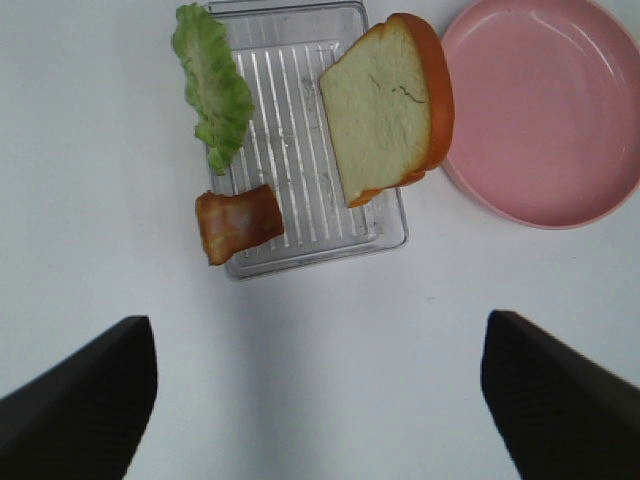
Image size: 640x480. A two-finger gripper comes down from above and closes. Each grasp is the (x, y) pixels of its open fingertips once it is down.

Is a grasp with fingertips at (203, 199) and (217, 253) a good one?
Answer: No

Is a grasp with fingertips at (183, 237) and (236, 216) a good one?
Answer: Yes

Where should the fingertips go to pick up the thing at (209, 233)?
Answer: [[184, 238], [239, 225]]

